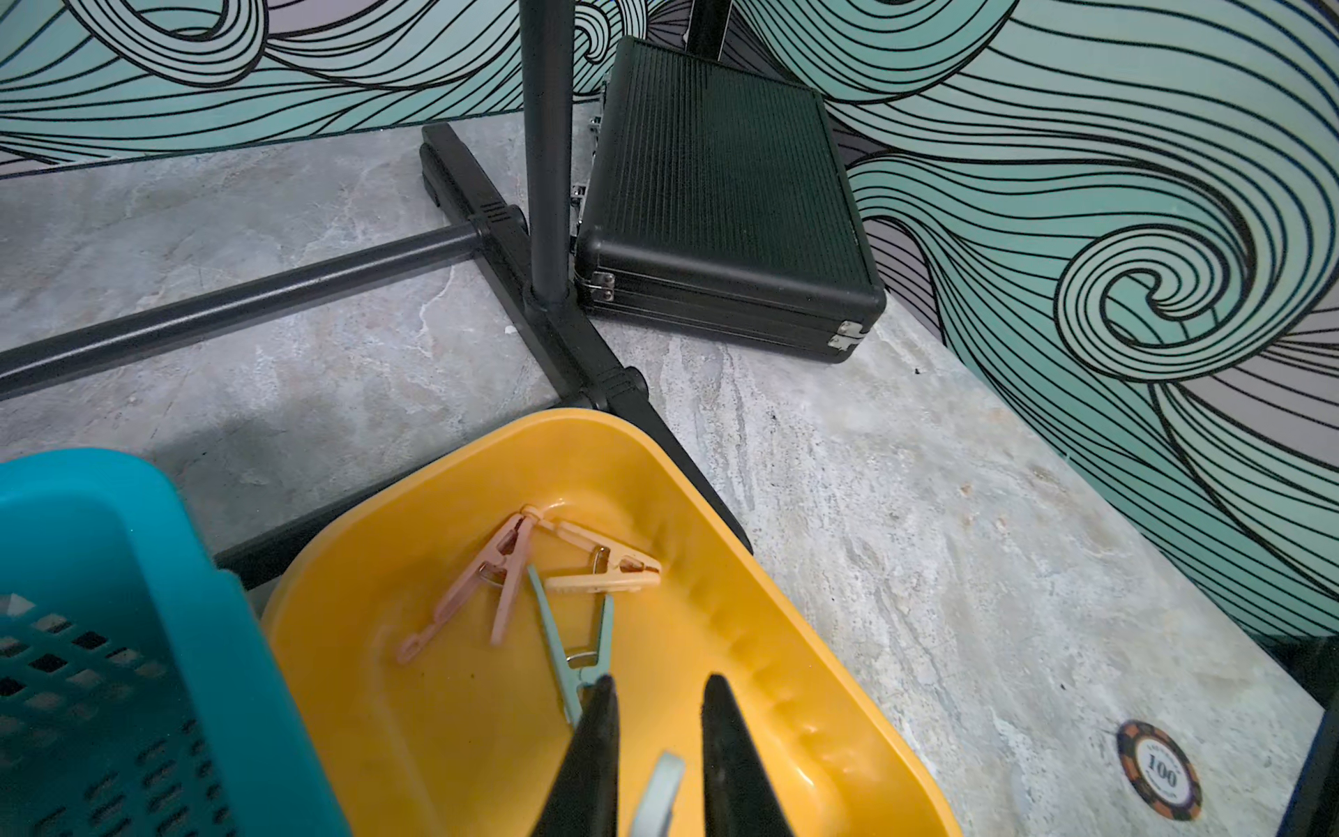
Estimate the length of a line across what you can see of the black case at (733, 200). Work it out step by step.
True size: about 20.0 cm
Opposite edges: (592, 171), (862, 227)
Size in pixels = sqrt((862 - 592)^2 + (227 - 171)^2) = 276 px
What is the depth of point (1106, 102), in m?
0.316
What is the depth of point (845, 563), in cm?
27.8
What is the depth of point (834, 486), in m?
0.304
